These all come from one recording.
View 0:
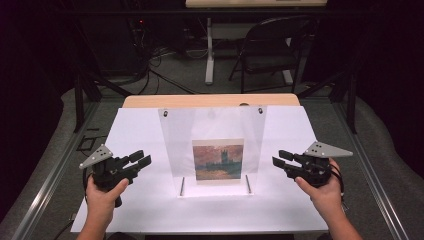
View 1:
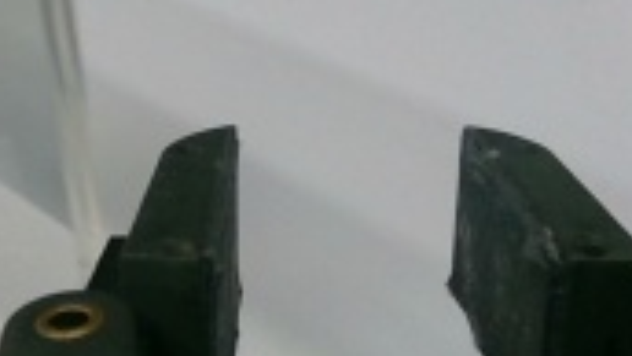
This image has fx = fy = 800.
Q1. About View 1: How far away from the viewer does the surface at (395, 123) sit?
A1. 35.4 cm

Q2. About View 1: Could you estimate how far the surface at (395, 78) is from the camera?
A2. 37.6 cm

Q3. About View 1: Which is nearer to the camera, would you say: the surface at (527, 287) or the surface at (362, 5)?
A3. the surface at (527, 287)

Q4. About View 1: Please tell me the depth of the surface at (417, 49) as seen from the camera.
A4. 39.2 cm

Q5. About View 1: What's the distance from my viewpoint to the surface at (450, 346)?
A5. 27.1 cm

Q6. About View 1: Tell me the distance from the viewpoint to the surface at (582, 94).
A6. 35.4 cm

